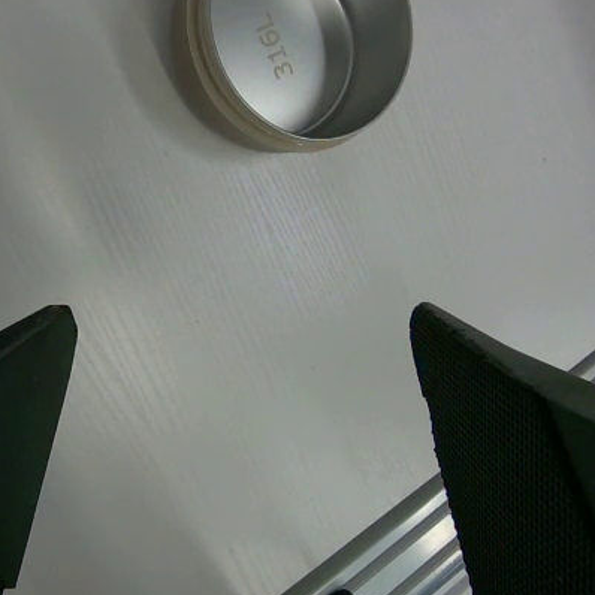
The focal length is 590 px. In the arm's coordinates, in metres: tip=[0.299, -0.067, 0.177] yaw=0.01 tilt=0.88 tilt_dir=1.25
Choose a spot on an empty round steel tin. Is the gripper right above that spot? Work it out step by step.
Empty round steel tin: pixel (304, 20)
Where the gripper would land: (126, 268)
Gap right in the image ≈ 0.098 m
Gap up in the image ≈ 0.134 m
Image right, in the arm's axes = (cos(yaw), sin(yaw)) = (cos(0.01), sin(0.01)) = (1.000, 0.010)
Image up, in the arm's axes = (-sin(yaw), cos(yaw)) = (-0.010, 1.000)
Move = gap right × image right + gap up × image up = 0.098 × (1.000, 0.010) + 0.134 × (-0.010, 1.000) = (0.097, 0.135) m
Target = tip + move = (0.299, -0.067) + (0.097, 0.135) = (0.396, 0.068) m
Distance to move = √(0.097² + 0.135²) = 0.166 m
Lined up (within 0.02 m)? 0.166 ≥ 0.02, so no
